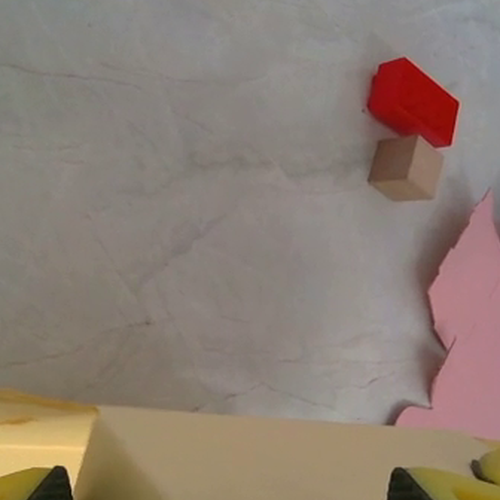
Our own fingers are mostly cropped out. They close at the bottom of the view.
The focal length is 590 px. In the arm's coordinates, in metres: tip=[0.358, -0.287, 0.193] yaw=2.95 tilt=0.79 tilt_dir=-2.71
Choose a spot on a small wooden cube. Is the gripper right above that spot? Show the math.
Small wooden cube: pixel (405, 167)
Going straight down, the gripper lands at: (228, 498)
Gap right in the image ≈ 0.248 m
Gap up in the image ≈ 0.094 m
Image right, in the arm's axes = (cos(yaw), sin(yaw)) = (cos(2.95), sin(2.95)) = (-0.982, 0.190)
Image up, in the arm's axes = (-sin(yaw), cos(yaw)) = (-0.190, -0.982)
Move = gap right * image right + gap up * image up = 0.248 * (-0.982, 0.190) + 0.094 * (-0.190, -0.982) = (-0.261, -0.045) m
New position = tip + move = (0.358, -0.287) + (-0.261, -0.045) = (0.097, -0.332) m
Length of the move = sqrt((-0.261)^2 + (-0.045)^2) = 0.265 m
Lined up (within 0.02 m)? 0.265 >= 0.02, so no
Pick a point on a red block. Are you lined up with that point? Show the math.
Red block: pixel (408, 103)
Going straight down, the gripper lands at: (228, 498)
Gap right in the image ≈ 0.254 m
Gap up in the image ≈ 0.134 m
Image right, in the arm's axes = (cos(yaw), sin(yaw)) = (cos(2.95), sin(2.95)) = (-0.982, 0.190)
Image up, in the arm's axes = (-sin(yaw), cos(yaw)) = (-0.190, -0.982)
Move = gap right * image right + gap up * image up = 0.254 * (-0.982, 0.190) + 0.134 * (-0.190, -0.982) = (-0.275, -0.083) m
New position = tip + move = (0.358, -0.287) + (-0.275, -0.083) = (0.083, -0.370) m
Length of the move = sqrt((-0.275)^2 + (-0.083)^2) = 0.287 m
Lined up (within 0.02 m)? 0.287 >= 0.02, so no
